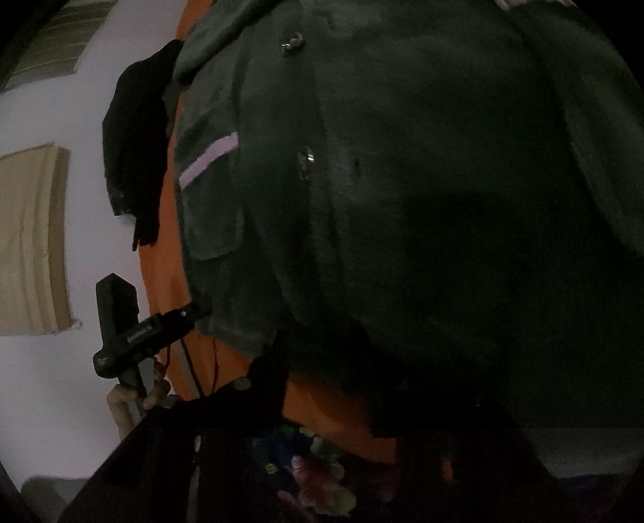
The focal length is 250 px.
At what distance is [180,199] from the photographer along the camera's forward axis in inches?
10.61

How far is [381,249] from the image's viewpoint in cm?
11.6

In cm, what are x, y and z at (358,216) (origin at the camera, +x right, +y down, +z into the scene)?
(1.8, -2.7, 11.9)

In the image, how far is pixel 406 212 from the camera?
4.12 inches

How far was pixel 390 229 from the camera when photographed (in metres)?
0.111

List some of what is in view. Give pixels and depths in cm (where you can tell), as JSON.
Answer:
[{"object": "black garment", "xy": [137, 153], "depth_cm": 37.2}, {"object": "dark green jacket", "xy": [422, 180]}]

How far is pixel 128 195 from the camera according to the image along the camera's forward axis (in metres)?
0.377

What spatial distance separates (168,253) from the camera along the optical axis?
0.412m

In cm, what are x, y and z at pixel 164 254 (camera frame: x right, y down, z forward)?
(-31.9, -3.4, 43.2)

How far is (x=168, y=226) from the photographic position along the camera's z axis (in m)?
0.400

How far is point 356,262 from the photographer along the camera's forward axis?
0.409 ft
